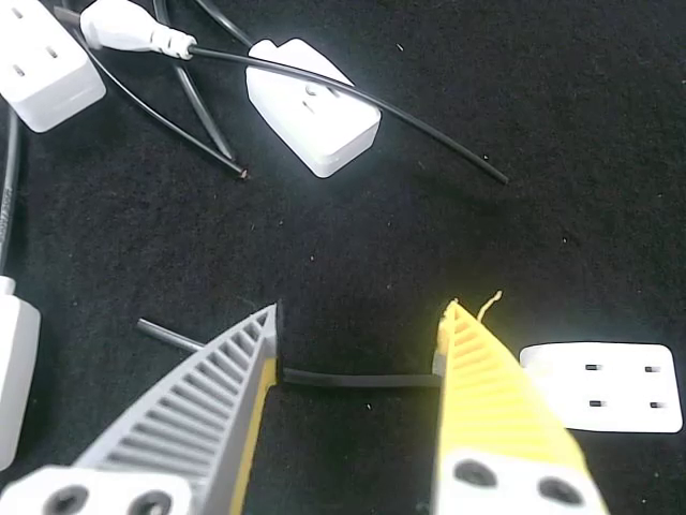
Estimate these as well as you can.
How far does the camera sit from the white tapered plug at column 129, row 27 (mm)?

179 mm

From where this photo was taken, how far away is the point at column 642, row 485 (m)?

0.172 m

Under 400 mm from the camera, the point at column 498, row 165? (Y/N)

Y

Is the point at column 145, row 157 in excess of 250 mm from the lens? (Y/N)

N

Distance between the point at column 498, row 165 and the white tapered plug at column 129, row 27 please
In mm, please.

153 mm

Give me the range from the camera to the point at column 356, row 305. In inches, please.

6.9 in

